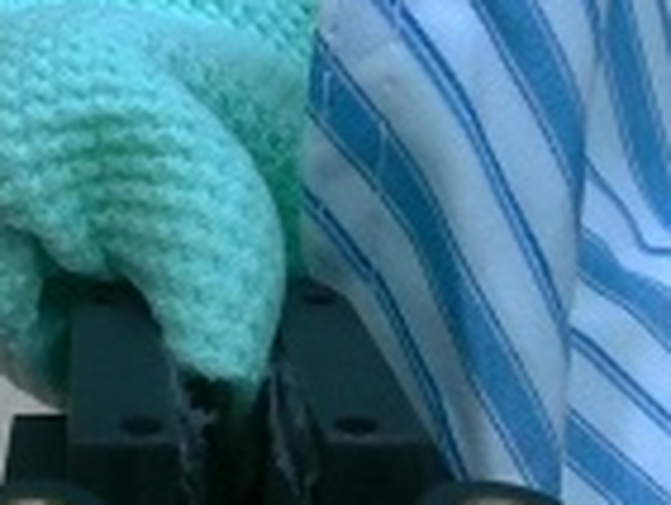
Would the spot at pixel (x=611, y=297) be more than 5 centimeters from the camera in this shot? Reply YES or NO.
YES
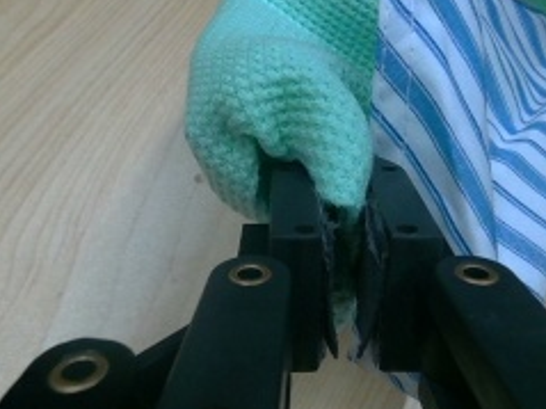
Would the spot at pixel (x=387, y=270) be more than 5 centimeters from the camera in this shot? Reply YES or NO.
YES
